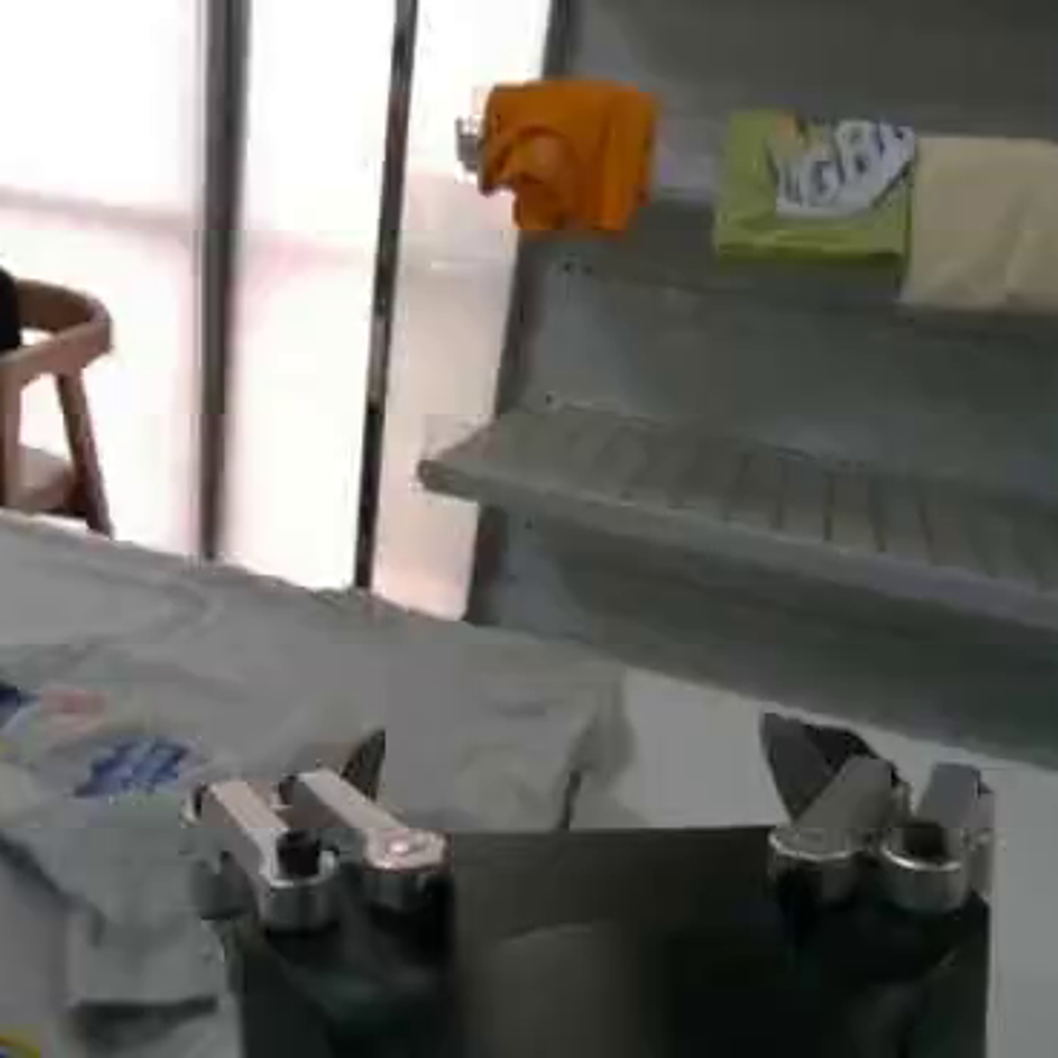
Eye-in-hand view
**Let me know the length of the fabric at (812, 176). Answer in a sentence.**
I'd guess 7.2 inches.

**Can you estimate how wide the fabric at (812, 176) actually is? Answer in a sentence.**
My estimate is 5.1 inches.

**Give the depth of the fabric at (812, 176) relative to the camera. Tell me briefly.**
Somewhere near 36.7 inches.

